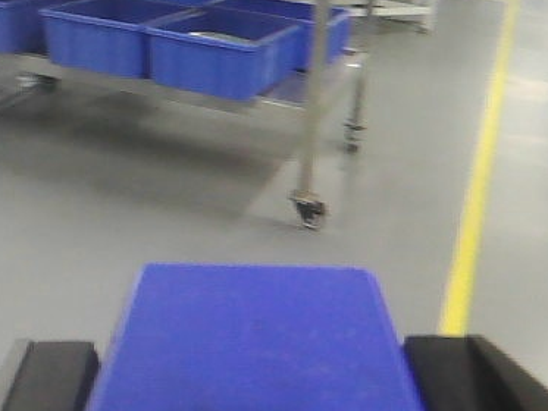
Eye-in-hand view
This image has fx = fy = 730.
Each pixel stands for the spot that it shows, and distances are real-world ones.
Q: How much distance lies between point (x=382, y=151) and point (x=463, y=313), point to point? Roughly is fine.
A: 1.0 meters
Q: More than 0.89 meters between the camera and point (x=87, y=24)? True or false?
A: true
Q: Can you tell how far point (x=212, y=198) is from the camera? Roughly is fine.
A: 2.3 meters
Q: How far into the scene is point (x=144, y=173), counting from the camera? Roughly is fine.
A: 2.4 meters
Q: What's farther from the viewpoint: point (x=382, y=151) or point (x=71, y=385)?
A: point (x=382, y=151)
